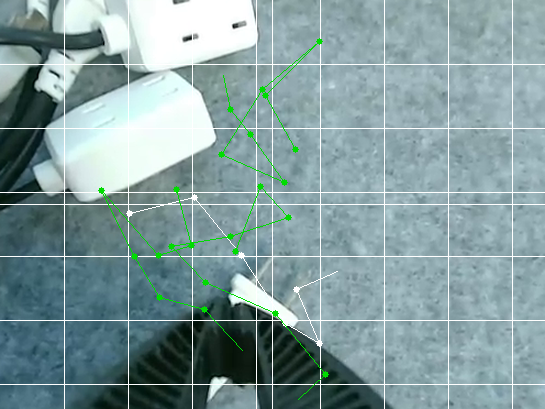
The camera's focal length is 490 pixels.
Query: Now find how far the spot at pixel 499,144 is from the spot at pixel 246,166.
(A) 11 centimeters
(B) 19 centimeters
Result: (A) 11 centimeters
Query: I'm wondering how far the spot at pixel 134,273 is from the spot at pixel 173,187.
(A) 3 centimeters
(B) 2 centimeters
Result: (A) 3 centimeters
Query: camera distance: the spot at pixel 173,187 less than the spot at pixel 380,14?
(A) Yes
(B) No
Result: (A) Yes
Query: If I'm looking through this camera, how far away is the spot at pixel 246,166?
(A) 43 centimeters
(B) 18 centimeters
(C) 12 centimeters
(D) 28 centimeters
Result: (B) 18 centimeters
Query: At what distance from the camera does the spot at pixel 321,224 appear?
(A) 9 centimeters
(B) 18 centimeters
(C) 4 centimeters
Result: (B) 18 centimeters
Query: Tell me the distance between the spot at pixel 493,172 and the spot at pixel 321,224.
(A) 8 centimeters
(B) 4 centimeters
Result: (A) 8 centimeters
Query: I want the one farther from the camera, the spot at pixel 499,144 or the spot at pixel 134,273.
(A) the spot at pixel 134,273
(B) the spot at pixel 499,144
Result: (B) the spot at pixel 499,144
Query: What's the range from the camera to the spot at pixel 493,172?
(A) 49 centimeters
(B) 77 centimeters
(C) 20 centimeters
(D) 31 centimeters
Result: (C) 20 centimeters
